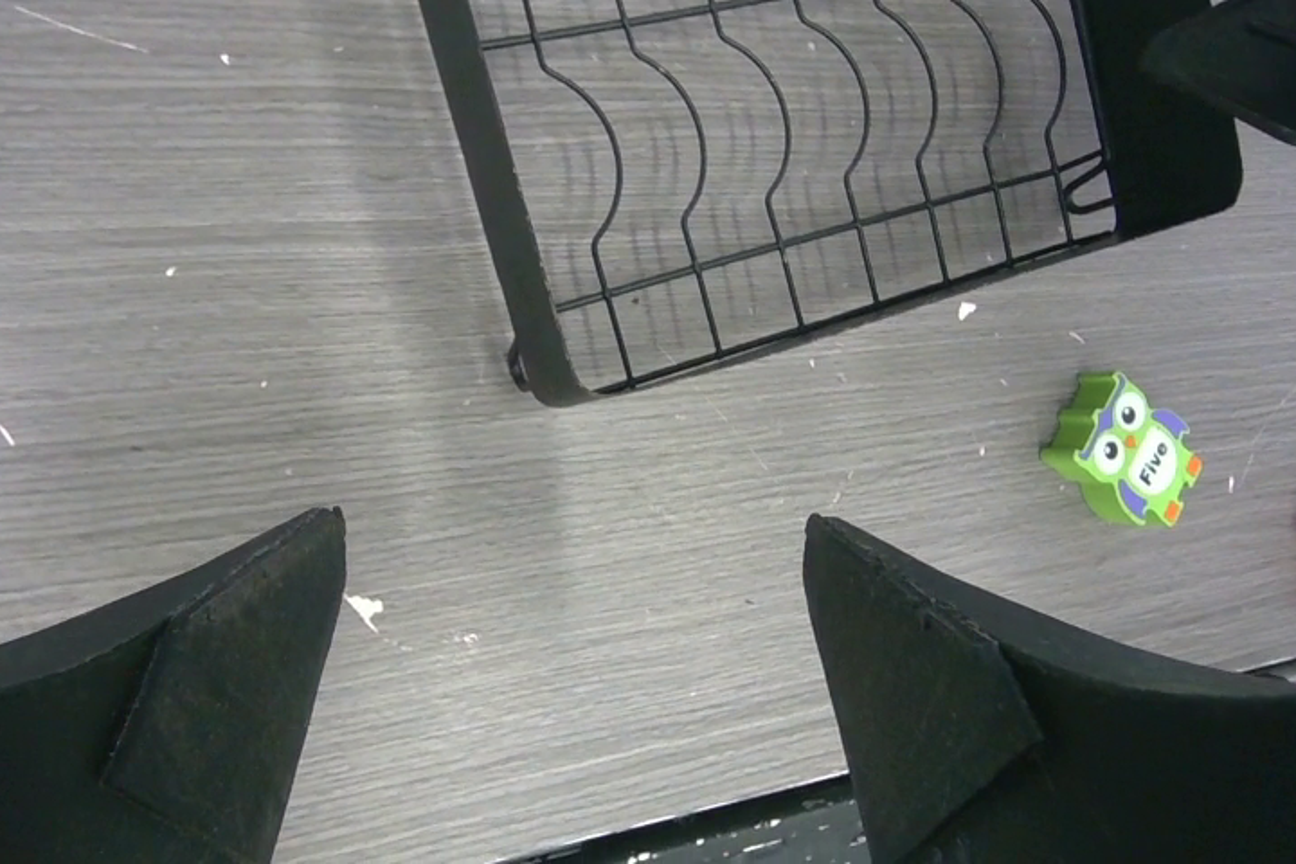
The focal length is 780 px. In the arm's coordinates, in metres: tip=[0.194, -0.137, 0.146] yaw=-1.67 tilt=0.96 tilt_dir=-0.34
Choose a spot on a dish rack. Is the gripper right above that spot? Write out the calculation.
Dish rack: pixel (767, 170)
Where the gripper would land: (456, 503)
Gap right in the picture ≈ 0.123 m
Gap up in the picture ≈ 0.132 m
Picture right, in the arm's axes = (cos(yaw), sin(yaw)) = (cos(-1.67), sin(-1.67)) = (-0.099, -0.995)
Picture up, in the arm's axes = (-sin(yaw), cos(yaw)) = (0.995, -0.099)
Move = gap right × picture right + gap up × picture up = 0.123 × (-0.099, -0.995) + 0.132 × (0.995, -0.099) = (0.119, -0.135) m
Goal = tip + move = (0.194, -0.137) + (0.119, -0.135) = (0.313, -0.272) m
Distance to move = √(0.119² + (-0.135)²) = 0.180 m
Lined up (within 0.02 m)? 0.180 ≥ 0.02, so no
